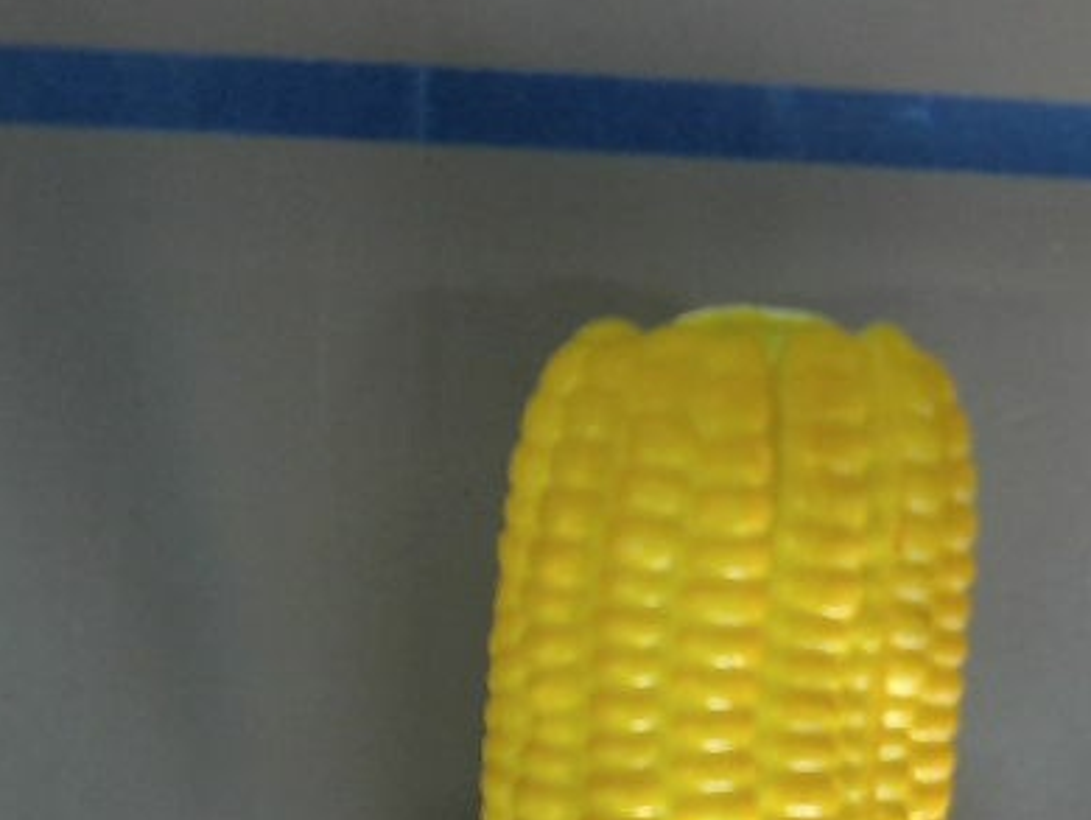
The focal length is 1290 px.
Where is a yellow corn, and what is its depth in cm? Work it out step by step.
Location: (742, 524)
Edge pixels: (486, 757), (945, 801)
Span in the image = sqrt((945 - 486)^2 + (801 - 757)^2) = 461 px
Actual span ≈ 4.7 cm
Depth = focal length * actual span / span in the image = 1290 * 4.7 / 461 = 13.2 cm
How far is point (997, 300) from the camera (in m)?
0.17
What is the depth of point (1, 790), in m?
0.16
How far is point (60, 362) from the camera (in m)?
0.16
